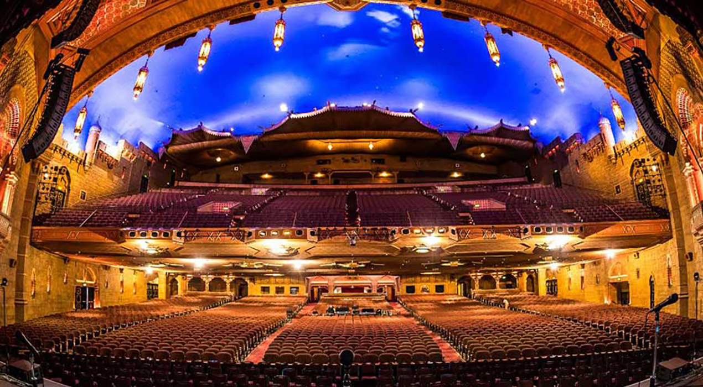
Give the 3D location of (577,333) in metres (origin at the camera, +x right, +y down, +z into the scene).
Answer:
(6.10, 3.77, 11.09)

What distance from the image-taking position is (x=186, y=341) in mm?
10750

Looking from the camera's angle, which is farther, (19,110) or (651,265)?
(651,265)

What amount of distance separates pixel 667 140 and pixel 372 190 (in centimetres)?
2565

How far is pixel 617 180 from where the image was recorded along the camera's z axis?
69.7 ft

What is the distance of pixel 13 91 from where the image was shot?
11.0 meters

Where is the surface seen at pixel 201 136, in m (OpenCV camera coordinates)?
(-12.20, -4.61, 33.38)

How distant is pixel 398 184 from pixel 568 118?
13.7 metres

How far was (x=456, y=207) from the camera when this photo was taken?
23.8 m

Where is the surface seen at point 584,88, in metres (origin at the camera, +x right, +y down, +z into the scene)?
(13.09, -5.93, 23.12)

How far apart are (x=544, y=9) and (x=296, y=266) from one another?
19.7 meters

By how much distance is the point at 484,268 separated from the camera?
30.7 m

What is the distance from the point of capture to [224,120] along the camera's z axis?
3441 centimetres

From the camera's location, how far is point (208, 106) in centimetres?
3259

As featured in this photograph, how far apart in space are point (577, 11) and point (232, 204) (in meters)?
21.7

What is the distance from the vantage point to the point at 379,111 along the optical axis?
30.8 meters

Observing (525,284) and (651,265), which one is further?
(525,284)

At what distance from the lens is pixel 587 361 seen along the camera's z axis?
314 inches

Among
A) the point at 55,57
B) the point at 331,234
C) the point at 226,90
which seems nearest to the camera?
the point at 55,57

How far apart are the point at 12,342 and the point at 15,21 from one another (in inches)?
310

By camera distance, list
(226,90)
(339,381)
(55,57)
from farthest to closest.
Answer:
1. (226,90)
2. (55,57)
3. (339,381)

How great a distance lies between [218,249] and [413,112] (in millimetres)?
18942

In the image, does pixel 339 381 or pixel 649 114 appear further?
pixel 649 114
